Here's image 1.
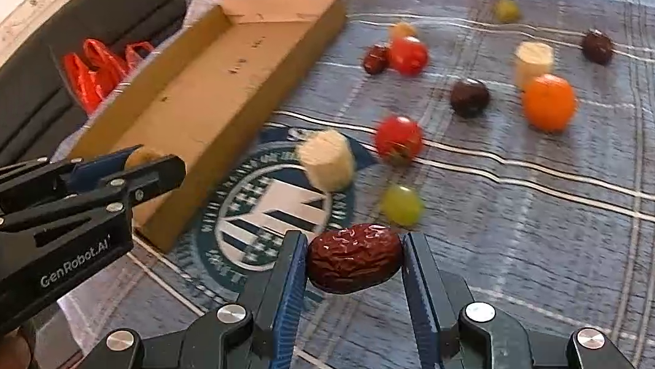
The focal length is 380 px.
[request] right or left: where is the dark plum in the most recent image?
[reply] Right.
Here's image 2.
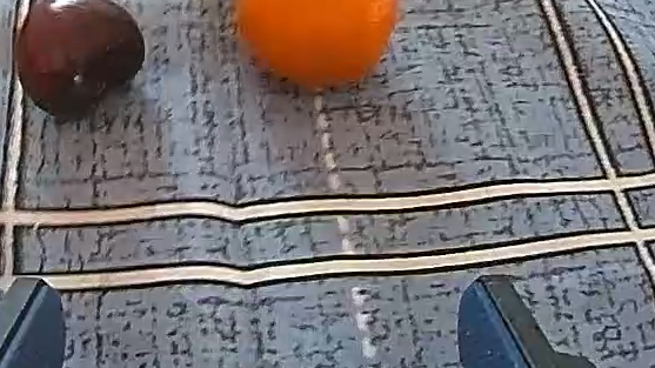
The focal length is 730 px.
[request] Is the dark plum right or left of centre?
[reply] Left.
